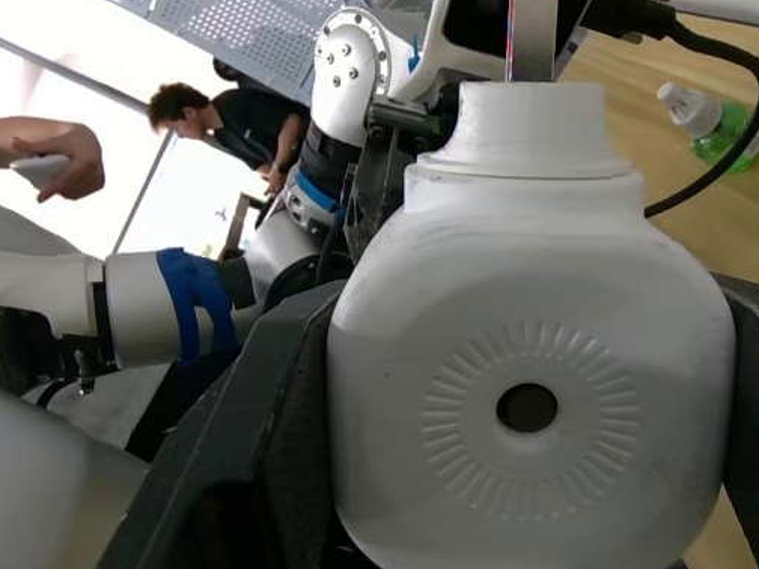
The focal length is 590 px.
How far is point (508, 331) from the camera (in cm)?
7.7
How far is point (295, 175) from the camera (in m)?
0.353
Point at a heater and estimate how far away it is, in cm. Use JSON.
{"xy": [527, 384], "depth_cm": 8.0}
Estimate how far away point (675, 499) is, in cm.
8.2
